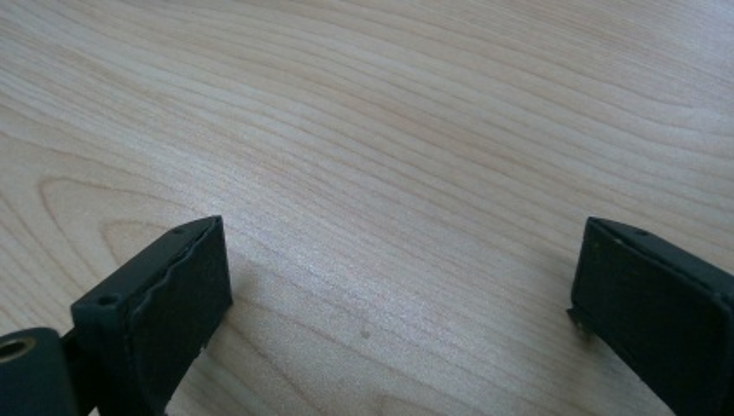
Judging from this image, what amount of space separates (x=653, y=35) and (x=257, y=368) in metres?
0.177

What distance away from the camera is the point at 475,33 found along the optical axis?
141 mm

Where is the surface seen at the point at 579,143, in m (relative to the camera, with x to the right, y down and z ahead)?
(0.067, -0.021, 0.118)

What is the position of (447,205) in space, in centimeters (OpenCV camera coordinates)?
(2.4, -0.1, 10.8)

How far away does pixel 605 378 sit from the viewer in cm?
8.7

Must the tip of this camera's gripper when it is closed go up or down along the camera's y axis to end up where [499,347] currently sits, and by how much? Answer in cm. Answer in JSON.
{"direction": "down", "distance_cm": 2.5}

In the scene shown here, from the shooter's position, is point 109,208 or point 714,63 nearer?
point 109,208

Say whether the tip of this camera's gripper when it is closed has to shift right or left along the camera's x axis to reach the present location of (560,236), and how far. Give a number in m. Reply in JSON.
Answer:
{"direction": "right", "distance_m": 0.045}

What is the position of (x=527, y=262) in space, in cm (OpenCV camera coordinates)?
(4.3, 1.4, 10.0)

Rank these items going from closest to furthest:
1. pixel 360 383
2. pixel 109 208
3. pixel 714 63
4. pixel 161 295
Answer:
pixel 161 295
pixel 360 383
pixel 109 208
pixel 714 63

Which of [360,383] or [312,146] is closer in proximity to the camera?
[360,383]

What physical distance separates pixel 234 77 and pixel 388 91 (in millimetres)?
54

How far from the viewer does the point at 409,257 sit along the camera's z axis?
3.97 inches

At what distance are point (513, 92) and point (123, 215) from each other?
128 millimetres

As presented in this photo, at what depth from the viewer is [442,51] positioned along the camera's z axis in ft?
0.447

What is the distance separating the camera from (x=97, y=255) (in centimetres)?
10.1

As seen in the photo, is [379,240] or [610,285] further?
[379,240]

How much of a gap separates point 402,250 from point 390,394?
0.035 metres

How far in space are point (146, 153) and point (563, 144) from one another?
0.130 m

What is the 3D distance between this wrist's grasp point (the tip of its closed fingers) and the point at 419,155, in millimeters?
26

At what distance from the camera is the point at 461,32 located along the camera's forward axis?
0.141 meters

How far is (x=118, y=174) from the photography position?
4.44 inches

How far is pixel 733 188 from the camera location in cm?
11.0

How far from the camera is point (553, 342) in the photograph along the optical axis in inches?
3.59

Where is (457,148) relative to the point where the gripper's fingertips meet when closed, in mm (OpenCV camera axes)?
(20, -27, 5)

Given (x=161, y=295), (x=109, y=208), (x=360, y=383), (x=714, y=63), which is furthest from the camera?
(x=714, y=63)

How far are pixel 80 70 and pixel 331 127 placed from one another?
0.094 m
